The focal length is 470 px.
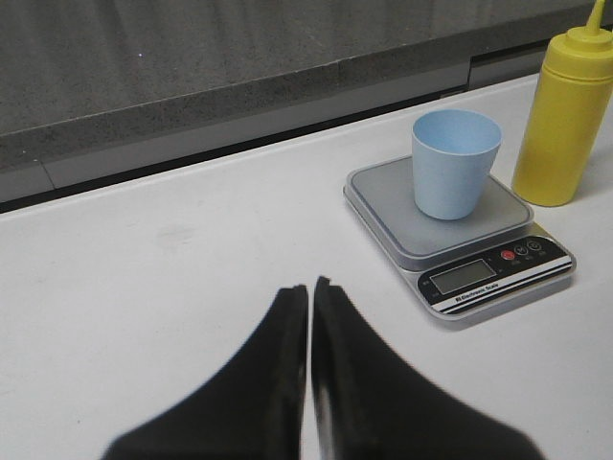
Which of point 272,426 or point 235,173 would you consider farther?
point 235,173

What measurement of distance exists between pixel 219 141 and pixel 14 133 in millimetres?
227

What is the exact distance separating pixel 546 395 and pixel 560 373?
25 millimetres

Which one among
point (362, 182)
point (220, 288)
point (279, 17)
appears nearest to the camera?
point (220, 288)

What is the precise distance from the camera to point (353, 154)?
606 millimetres

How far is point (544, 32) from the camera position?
69.3 centimetres

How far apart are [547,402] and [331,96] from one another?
43.9 cm

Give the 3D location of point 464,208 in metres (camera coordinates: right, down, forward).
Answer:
(0.144, 0.000, 0.432)

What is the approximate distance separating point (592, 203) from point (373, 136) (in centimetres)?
26.8

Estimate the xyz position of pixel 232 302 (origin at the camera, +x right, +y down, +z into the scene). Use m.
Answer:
(-0.069, 0.086, 0.435)

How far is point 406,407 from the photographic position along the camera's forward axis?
0.217 ft

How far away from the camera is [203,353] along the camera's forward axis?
0.40 metres

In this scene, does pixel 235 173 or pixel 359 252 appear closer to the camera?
pixel 359 252

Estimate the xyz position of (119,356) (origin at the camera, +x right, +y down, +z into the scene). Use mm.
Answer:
(-158, 124, 398)

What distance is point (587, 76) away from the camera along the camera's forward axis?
0.41m

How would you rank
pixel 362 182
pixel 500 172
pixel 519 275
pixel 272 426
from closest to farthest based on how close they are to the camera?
pixel 272 426, pixel 519 275, pixel 362 182, pixel 500 172

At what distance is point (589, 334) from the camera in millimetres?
384

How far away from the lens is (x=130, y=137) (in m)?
0.56

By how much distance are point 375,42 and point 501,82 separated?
0.22 metres

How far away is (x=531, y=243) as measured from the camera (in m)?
0.44

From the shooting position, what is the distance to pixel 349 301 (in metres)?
0.11

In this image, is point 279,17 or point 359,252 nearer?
point 359,252

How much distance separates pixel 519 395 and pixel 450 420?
0.34 meters
